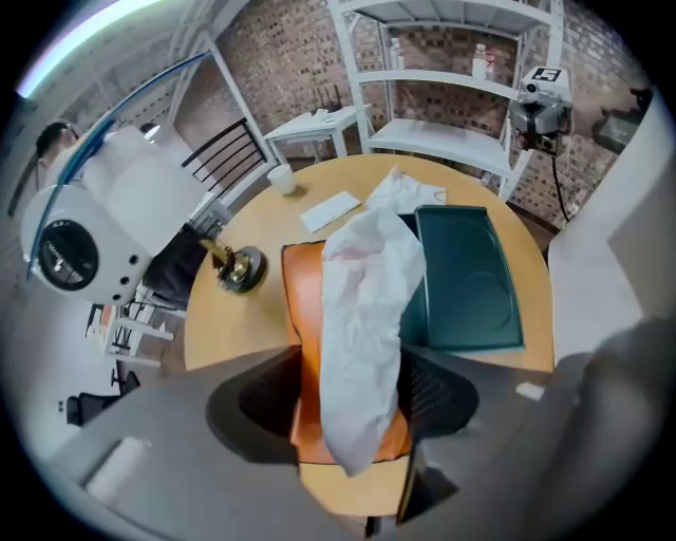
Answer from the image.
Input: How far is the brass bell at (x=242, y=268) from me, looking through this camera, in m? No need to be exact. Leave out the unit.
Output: 0.31
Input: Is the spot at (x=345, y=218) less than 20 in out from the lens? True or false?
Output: true
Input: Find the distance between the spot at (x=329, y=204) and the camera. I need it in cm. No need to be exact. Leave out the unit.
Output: 40
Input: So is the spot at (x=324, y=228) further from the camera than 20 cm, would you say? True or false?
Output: true
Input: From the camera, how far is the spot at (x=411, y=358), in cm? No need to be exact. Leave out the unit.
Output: 9
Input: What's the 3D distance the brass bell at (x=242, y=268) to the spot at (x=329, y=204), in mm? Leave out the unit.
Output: 265
